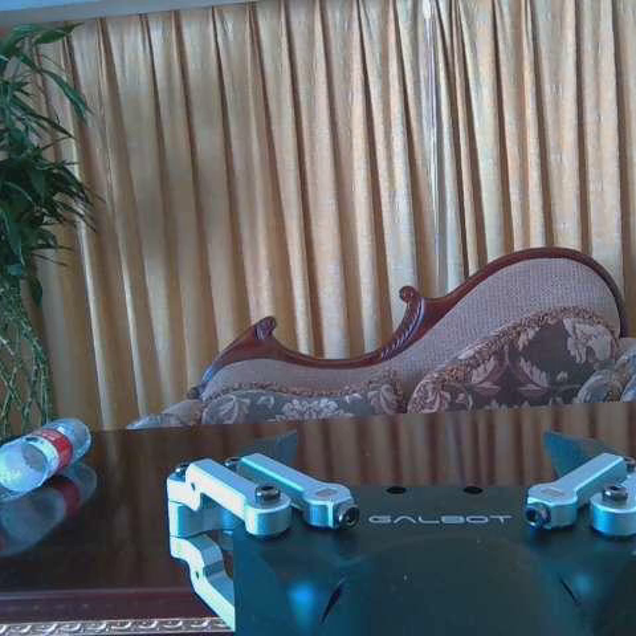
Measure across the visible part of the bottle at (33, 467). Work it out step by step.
True span ~ 5.9 cm
Opposite edges: (19, 439), (41, 483)
Span in the image = sqrt((41 - 19)**2 + (483 - 439)**2) = 49 px
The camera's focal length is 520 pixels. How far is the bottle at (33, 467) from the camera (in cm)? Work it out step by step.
Depth = focal length * true span / span in the image = 520 * 5.9 / 49 = 62.6 cm
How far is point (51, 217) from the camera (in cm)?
213.5
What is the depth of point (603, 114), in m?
2.431
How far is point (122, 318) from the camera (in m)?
2.604
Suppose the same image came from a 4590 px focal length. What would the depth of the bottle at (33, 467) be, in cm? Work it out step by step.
Depth = focal length * true span / span in the image = 4590 * 5.9 / 49 = 552.7 cm
